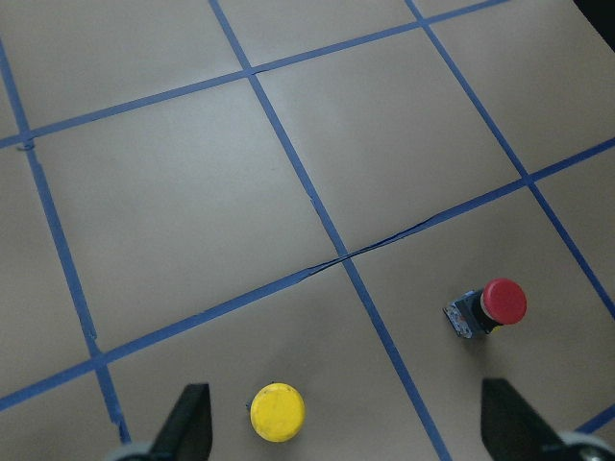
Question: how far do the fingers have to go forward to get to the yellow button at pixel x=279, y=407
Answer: 14.2 cm

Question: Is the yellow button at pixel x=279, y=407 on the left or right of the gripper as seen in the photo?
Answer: left

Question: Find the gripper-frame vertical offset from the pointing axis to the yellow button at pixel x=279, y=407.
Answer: down 8.2 cm

